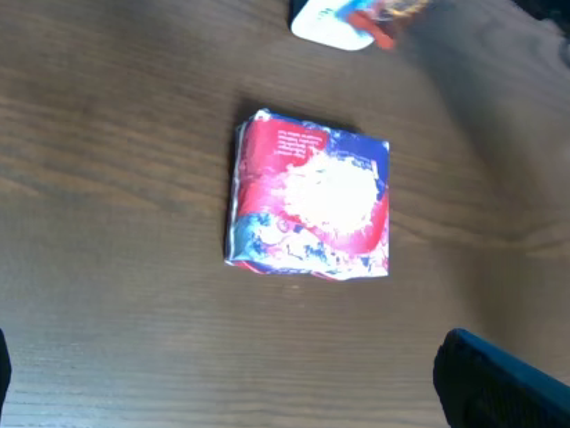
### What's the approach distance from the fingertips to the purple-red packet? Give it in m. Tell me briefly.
0.242 m in the pointing direction.

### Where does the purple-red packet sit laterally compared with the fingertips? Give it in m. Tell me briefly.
From here, 0.069 m right.

